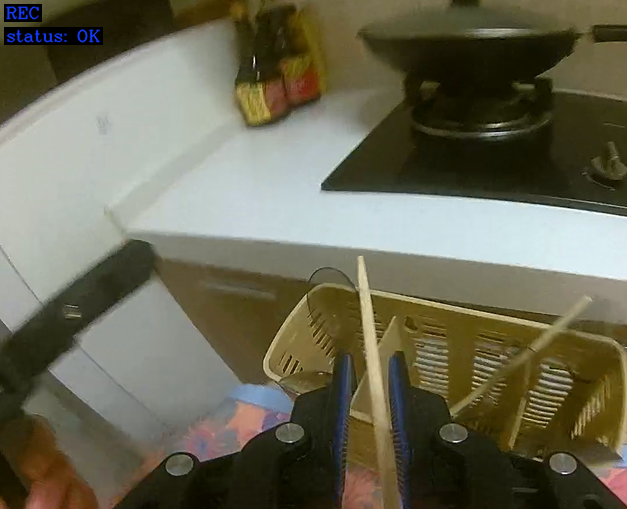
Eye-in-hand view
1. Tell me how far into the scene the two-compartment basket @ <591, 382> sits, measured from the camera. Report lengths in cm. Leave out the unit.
14.3
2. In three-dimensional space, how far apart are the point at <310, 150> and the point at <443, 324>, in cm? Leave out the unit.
38.8
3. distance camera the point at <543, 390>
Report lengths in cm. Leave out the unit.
17.3
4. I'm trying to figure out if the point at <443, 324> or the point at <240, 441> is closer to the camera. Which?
point at <443, 324>
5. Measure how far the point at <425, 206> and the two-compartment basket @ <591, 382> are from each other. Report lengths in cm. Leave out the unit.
21.7
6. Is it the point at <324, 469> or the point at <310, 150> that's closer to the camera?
point at <324, 469>
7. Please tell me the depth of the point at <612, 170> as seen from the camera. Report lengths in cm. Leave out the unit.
24.9
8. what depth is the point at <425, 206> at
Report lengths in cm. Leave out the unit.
32.0
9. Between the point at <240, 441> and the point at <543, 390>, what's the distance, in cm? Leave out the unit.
26.9
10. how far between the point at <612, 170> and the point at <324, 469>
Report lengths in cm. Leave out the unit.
36.4
